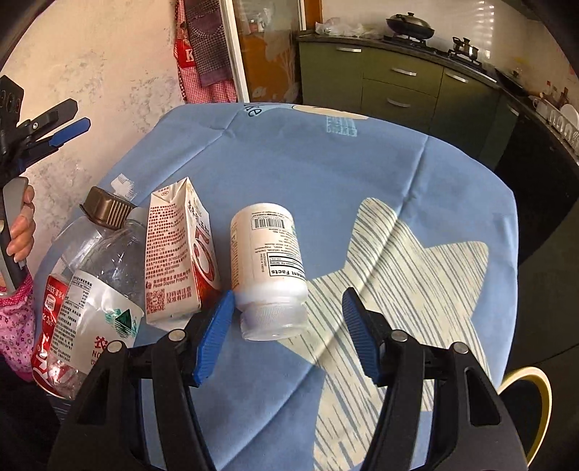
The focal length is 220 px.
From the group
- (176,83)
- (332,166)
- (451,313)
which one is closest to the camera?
(451,313)

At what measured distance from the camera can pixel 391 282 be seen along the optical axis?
0.15m

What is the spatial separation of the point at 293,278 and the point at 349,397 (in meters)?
0.09

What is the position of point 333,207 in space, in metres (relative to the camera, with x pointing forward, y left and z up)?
(0.201, -0.042, 0.028)

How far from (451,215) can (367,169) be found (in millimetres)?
101

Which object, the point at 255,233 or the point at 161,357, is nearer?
the point at 161,357

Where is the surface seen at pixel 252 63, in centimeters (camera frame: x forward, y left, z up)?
(77.8, 15.8, 78.9)

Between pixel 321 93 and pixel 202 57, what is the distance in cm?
80.0

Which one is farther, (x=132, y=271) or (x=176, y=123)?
(x=176, y=123)

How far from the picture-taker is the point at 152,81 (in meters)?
0.66

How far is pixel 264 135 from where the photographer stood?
274 millimetres

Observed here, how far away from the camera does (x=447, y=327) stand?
12.6 cm

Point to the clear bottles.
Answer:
(105, 253)

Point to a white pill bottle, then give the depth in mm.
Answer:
(267, 268), 124 mm

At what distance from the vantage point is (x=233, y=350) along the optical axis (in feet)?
0.45

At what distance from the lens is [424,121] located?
40.91 inches

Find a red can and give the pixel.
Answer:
[50, 319]

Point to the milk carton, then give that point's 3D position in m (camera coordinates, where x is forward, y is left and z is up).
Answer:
(177, 253), at (0.126, 0.068, -0.010)

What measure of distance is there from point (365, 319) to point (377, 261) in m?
0.09

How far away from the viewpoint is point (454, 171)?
0.632 feet

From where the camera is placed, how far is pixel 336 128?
0.25 m
